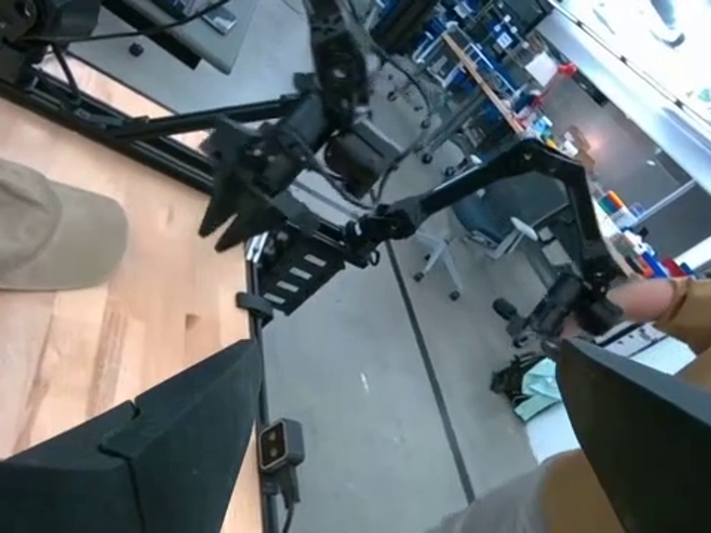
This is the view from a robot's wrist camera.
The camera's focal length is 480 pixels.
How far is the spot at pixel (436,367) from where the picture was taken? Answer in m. Around 2.87 meters.
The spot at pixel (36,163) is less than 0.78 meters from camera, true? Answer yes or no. Yes.
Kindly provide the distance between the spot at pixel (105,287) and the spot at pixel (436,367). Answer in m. Around 2.52 meters.
